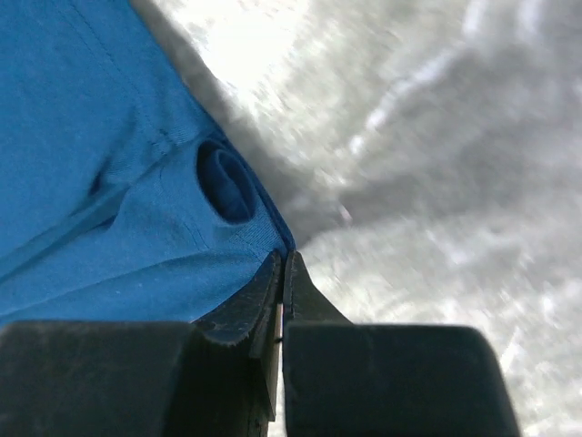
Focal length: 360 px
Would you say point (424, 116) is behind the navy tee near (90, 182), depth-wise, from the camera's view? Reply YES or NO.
NO
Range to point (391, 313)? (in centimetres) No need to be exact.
That's 18 centimetres.
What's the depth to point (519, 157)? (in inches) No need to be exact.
About 5 inches.
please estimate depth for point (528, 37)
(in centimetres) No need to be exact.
11 centimetres.
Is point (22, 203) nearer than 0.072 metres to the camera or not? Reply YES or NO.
NO
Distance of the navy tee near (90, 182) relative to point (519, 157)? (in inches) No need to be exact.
Roughly 7 inches.
